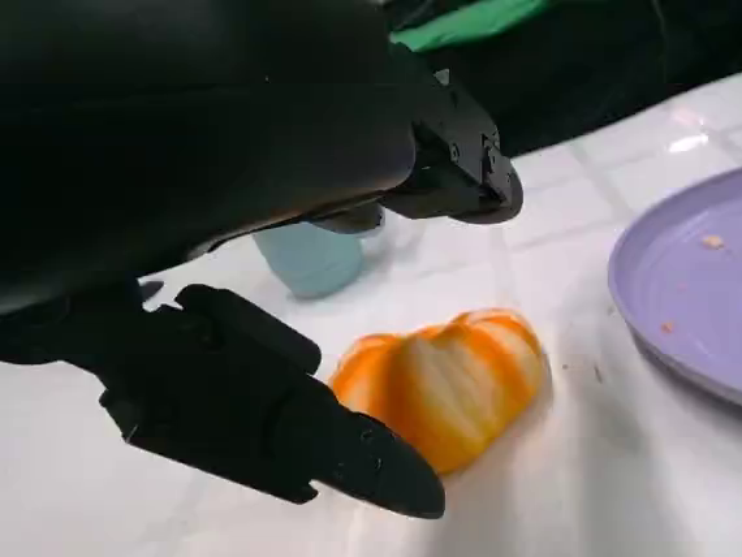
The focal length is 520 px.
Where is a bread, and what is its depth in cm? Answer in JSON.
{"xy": [443, 383], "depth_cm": 20.8}
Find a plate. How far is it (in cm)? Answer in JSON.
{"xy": [729, 299], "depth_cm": 24.6}
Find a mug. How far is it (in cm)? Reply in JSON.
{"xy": [314, 260], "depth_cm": 38.0}
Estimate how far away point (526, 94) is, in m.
0.669
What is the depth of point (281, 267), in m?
0.383
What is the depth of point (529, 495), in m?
0.201
